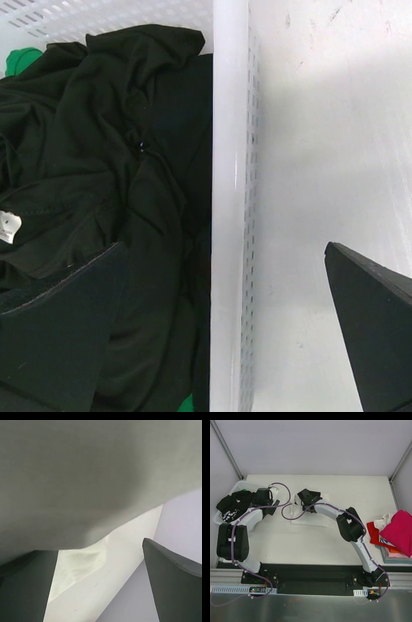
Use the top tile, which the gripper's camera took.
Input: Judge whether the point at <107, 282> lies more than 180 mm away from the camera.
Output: No
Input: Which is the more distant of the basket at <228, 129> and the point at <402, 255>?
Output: point at <402, 255>
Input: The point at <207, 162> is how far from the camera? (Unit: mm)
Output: 203
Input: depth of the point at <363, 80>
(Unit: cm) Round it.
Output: 19
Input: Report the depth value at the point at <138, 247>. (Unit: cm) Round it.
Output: 20
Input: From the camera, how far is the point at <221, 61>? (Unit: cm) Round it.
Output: 12
